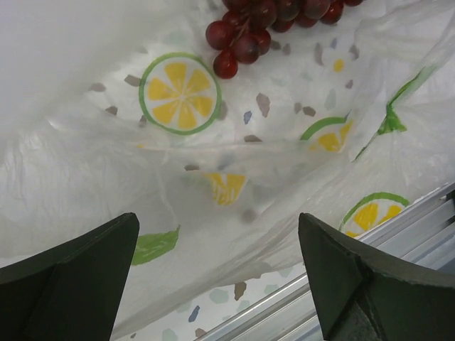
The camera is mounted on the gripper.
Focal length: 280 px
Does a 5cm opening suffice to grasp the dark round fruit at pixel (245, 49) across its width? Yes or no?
Yes
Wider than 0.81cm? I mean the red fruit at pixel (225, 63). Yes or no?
Yes
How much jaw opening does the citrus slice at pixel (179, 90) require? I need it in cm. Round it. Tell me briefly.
Maybe 6cm.
